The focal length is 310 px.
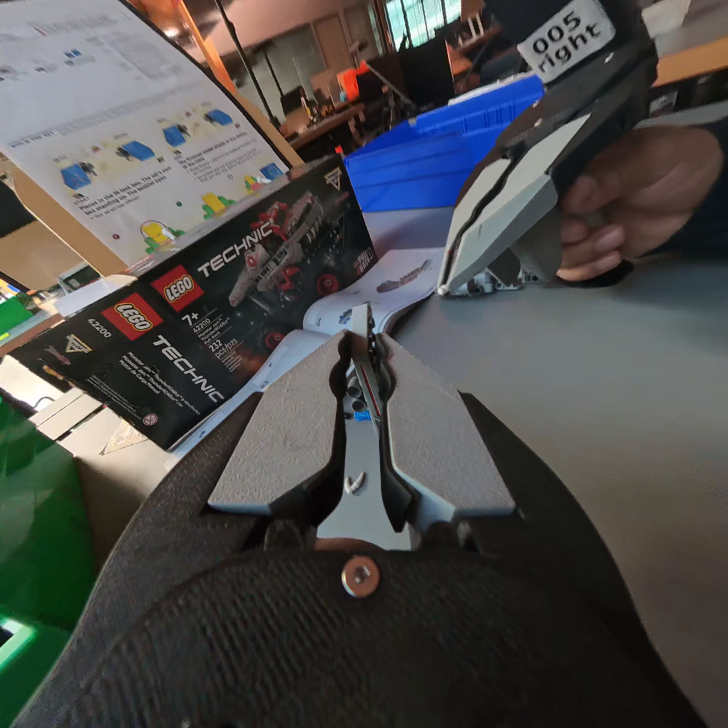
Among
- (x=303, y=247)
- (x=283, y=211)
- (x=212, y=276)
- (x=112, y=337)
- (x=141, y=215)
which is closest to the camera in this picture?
(x=112, y=337)

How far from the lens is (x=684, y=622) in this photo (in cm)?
11.2

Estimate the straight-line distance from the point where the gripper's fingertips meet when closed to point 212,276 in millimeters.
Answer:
203

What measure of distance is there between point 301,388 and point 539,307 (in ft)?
0.776

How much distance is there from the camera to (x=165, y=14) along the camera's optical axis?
497.0 cm

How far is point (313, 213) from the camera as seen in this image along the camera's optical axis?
34.5 cm

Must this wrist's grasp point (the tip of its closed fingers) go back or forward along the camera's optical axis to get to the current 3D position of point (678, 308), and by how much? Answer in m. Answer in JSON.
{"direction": "forward", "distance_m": 0.055}

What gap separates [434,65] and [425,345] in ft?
11.186

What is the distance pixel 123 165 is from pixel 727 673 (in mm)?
603

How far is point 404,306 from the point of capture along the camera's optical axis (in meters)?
0.303

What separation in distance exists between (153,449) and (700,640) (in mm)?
394

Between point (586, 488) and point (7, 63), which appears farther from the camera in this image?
point (7, 63)

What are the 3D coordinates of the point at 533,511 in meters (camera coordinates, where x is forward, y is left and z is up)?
(0.063, -0.035, -0.031)

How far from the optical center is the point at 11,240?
1.158 metres

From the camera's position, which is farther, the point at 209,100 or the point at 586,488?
the point at 209,100

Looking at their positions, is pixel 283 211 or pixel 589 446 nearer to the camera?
pixel 589 446

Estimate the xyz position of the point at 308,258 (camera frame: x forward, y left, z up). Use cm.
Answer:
(35.4, 6.4, 12.2)

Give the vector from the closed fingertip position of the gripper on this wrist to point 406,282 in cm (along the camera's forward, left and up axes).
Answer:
(21.3, -5.1, 8.3)

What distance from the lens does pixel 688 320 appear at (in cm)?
19.8

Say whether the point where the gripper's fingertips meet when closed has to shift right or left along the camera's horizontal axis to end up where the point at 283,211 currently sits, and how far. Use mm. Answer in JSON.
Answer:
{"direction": "left", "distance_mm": 84}

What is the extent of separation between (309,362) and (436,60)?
354.2 centimetres

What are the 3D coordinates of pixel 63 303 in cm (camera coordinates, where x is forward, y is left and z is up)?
(25.5, 25.0, 5.1)

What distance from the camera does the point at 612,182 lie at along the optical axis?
0.163m

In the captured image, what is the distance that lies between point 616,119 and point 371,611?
0.665 ft

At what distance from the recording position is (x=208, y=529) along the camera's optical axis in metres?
0.060

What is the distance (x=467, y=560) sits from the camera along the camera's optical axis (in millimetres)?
52

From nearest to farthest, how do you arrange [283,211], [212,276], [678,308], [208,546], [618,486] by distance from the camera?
[208,546] < [618,486] < [678,308] < [212,276] < [283,211]
